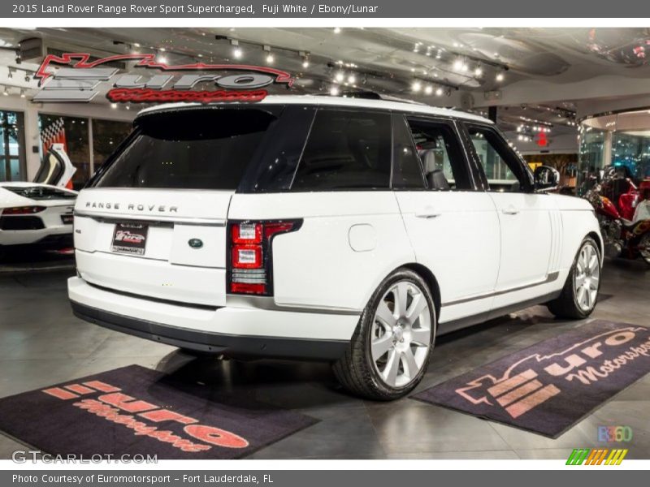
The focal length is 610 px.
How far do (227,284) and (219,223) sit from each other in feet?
0.95

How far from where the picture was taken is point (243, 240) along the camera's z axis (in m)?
2.84

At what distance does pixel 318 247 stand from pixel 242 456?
40.2 inches

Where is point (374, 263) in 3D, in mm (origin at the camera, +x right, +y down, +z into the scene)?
(260, 104, 3189)

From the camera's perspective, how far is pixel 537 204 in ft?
15.4

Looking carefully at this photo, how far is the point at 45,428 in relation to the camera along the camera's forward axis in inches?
120

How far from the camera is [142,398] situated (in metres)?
3.51

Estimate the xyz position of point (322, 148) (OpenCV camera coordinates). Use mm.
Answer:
(-11, -503, 3230)

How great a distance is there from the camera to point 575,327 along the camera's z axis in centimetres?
534

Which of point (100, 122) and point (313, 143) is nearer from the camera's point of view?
point (313, 143)

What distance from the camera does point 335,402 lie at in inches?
138

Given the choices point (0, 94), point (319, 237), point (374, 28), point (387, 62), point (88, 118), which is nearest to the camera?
point (319, 237)

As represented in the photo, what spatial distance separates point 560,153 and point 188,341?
29712 mm

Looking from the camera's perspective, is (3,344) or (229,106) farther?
(3,344)

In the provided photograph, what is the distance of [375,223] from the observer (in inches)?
127

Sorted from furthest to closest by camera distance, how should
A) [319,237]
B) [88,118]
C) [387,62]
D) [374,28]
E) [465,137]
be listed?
1. [88,118]
2. [387,62]
3. [374,28]
4. [465,137]
5. [319,237]

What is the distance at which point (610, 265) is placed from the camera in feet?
31.6

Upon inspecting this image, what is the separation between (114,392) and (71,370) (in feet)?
2.07

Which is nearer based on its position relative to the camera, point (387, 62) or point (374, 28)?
point (374, 28)

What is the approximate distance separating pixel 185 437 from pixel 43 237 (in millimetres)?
6633

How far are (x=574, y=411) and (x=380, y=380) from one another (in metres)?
1.09

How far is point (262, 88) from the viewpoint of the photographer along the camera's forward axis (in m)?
3.35

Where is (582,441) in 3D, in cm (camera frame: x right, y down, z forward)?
(127, 98, 302)
